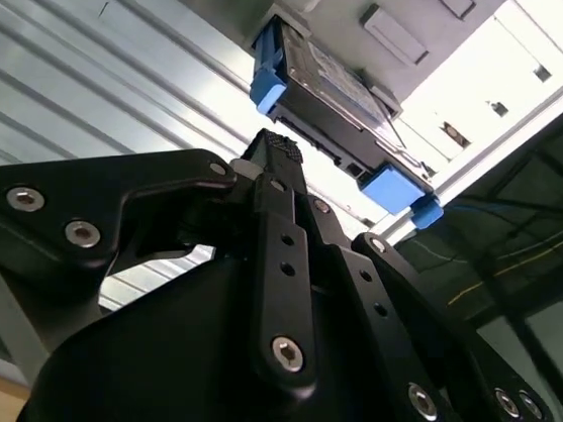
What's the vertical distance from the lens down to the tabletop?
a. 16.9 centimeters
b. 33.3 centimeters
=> b
